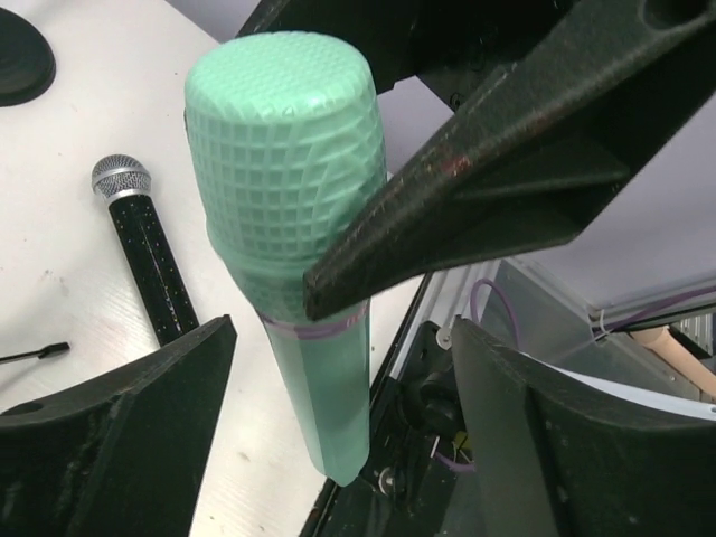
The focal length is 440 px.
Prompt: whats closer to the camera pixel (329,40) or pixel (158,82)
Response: pixel (329,40)

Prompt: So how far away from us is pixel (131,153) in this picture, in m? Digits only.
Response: 0.456

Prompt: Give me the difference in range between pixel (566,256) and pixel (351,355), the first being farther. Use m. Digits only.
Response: 0.497

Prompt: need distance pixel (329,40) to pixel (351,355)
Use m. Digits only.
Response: 0.089

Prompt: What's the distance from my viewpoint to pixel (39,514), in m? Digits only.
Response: 0.062

